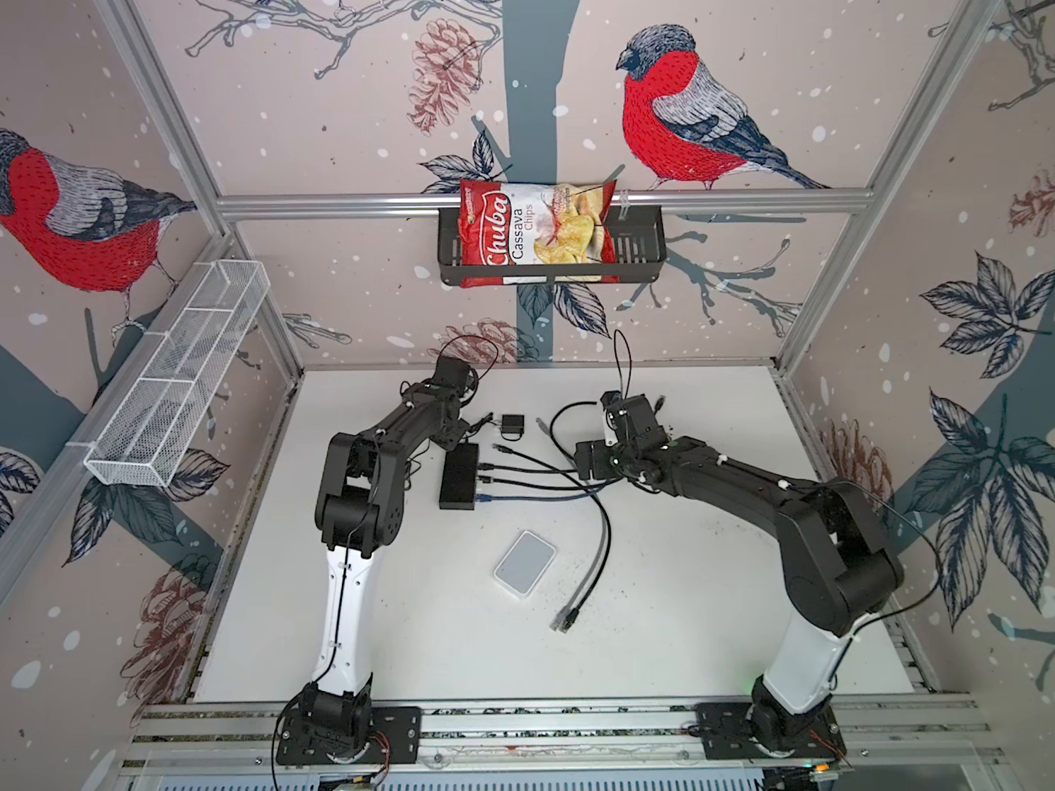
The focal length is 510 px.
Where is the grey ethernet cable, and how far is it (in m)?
(556, 615), 0.856 m
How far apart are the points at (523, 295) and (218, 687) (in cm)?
91.7
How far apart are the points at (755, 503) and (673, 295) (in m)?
0.705
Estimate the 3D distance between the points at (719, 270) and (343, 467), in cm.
90.5
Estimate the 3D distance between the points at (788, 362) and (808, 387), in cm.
8.0
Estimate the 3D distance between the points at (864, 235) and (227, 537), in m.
1.377
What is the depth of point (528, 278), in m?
0.934
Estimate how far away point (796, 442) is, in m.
1.109
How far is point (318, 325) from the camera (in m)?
1.211
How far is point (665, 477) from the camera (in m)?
0.698
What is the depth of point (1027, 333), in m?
0.676
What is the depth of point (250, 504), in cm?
105.6
